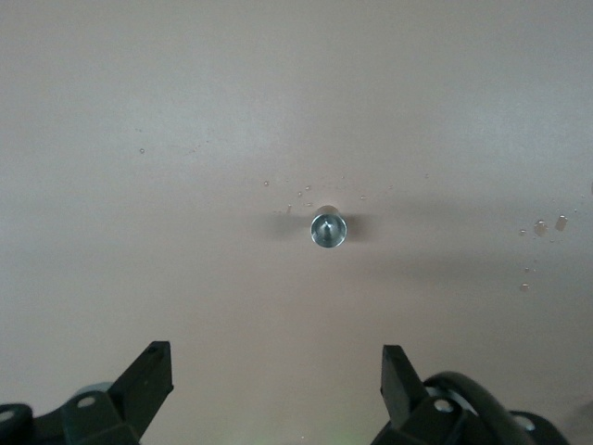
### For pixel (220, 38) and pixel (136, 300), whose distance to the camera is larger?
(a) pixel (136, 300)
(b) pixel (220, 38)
(a)

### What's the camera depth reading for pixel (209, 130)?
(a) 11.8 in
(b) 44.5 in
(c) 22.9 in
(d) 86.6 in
(c)

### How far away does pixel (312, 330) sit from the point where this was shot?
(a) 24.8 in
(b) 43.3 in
(a)

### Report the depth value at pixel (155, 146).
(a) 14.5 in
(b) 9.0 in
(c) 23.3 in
(c)

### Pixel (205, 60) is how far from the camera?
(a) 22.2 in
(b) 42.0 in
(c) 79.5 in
(a)

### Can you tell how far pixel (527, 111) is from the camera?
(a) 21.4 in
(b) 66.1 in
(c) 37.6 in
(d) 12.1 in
(a)

